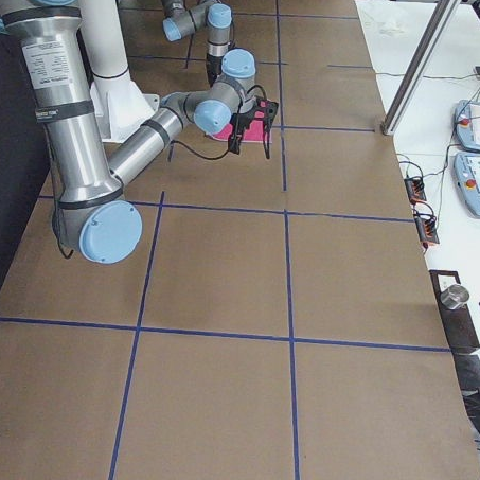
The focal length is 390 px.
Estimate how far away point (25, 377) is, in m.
0.95
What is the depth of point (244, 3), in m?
2.00
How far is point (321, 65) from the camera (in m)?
1.70
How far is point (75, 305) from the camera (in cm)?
106.0
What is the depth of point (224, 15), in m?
1.27
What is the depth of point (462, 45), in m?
1.97
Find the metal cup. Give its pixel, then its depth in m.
(456, 296), 1.096 m
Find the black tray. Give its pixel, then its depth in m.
(458, 329), 1.061 m
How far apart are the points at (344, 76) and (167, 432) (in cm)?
147.2
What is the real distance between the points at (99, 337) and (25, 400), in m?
0.21
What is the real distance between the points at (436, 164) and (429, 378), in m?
0.88
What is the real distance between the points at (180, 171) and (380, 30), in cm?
147.0
